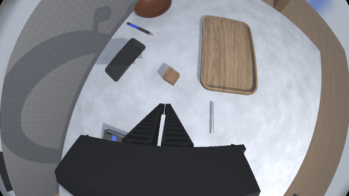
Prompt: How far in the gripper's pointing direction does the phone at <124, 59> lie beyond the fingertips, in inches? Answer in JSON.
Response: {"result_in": 8.9}

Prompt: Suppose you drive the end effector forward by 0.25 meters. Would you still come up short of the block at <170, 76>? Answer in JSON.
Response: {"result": false}

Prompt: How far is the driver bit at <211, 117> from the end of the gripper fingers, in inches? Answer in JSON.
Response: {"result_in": 7.3}

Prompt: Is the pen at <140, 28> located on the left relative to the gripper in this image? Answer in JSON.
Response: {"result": true}

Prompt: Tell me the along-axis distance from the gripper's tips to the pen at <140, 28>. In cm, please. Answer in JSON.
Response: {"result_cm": 28.0}

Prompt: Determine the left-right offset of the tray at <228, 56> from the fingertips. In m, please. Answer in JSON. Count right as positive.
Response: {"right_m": 0.164}

